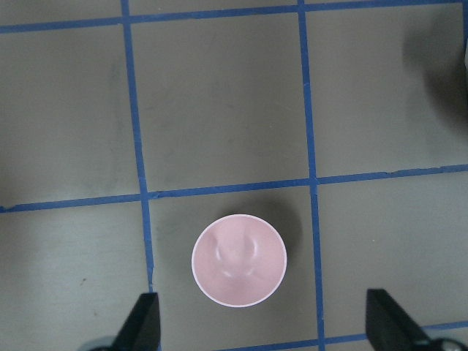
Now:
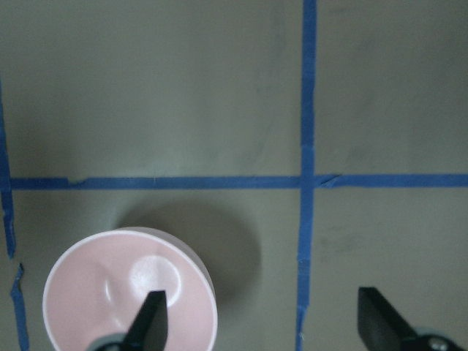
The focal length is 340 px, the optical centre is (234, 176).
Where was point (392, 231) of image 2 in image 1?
[193, 219]
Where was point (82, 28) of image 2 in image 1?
[9, 121]
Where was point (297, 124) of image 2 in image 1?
[135, 166]
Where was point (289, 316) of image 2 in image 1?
[143, 275]
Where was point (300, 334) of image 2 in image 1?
[151, 285]
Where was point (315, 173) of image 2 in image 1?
[148, 191]
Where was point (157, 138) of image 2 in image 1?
[57, 179]
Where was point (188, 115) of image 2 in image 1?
[73, 165]
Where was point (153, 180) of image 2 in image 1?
[56, 203]
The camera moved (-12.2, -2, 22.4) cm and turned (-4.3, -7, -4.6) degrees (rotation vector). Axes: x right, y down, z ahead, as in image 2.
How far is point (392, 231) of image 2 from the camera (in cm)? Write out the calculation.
In image 1: (193, 219)
Lens distortion: small
With the camera's turn undone = (193, 219) rotated by (4.3, 7, 4.6) degrees = (233, 191)
Shift in x = 233 - 392 = -159 px
Pixels from centre = 233 - 234 = -1 px
Depth = (focal length × move right - pixels from centre × move ahead) / shift = (340 × (-12.2) - (-1) × 22.4) / (-159) = (-4148 - (-22.4)) / (-159) = -4125.6 / (-159) = 25.9 cm
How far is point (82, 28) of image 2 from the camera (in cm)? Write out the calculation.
In image 1: (9, 121)
Lens distortion: small
With the camera's turn undone = (9, 121) rotated by (4.3, 7, 4.6) degrees = (67, 84)
Shift in y = 84 - 28 = 56 px
Pixels from centre = 84 - 176 = -92 px
Depth = (focal length × move down - pixels from centre × move ahead) / shift = (340 × (-2) - (-92) × 22.4) / 56 = (-680 - (-2060.8)) / 56 = 1380.8 / 56 = 24.7 cm
